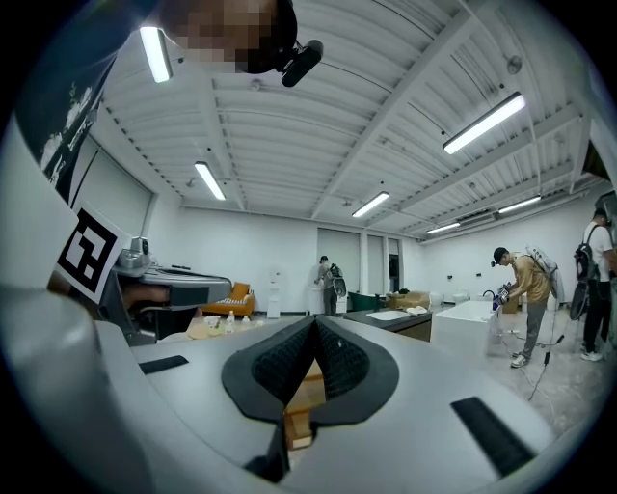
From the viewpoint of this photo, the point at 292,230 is thirteen feet away.
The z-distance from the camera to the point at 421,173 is seven feet.
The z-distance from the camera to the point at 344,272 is fourteen feet.
